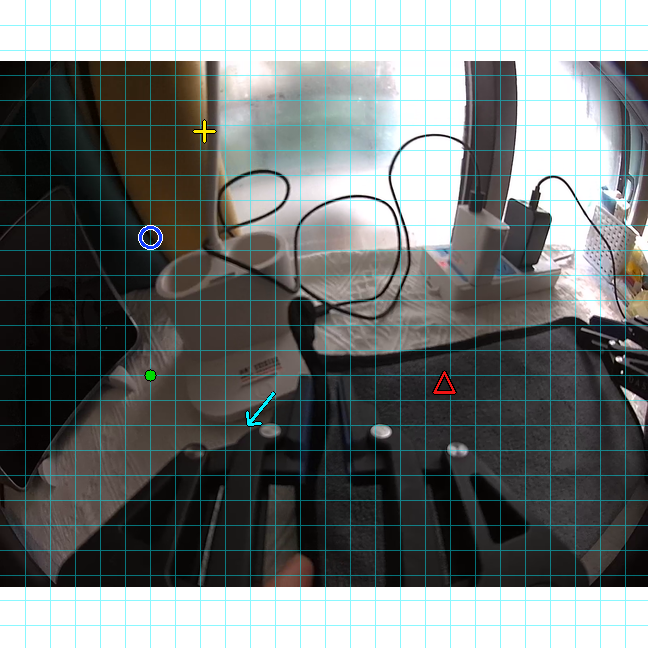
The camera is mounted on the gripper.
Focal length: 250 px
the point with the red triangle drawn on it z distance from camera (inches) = 5.6
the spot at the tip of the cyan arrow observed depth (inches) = 5.5
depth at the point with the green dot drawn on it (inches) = 6.5
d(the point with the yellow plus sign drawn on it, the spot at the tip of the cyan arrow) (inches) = 8.6
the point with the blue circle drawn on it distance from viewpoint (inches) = 7.5
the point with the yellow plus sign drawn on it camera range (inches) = 5.2
